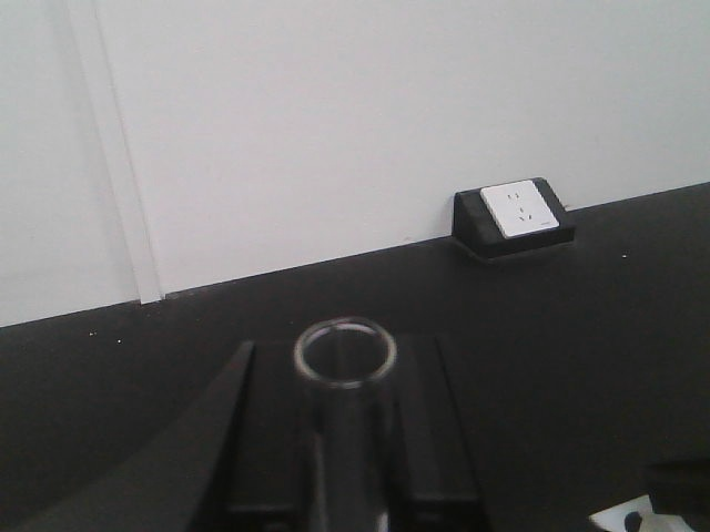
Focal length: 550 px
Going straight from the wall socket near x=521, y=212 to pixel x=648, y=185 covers 0.31 m.
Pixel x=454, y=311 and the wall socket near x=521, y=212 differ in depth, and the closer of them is pixel x=454, y=311.
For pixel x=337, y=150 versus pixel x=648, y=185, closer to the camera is pixel x=337, y=150.
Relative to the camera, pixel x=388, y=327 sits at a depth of 0.63 m.
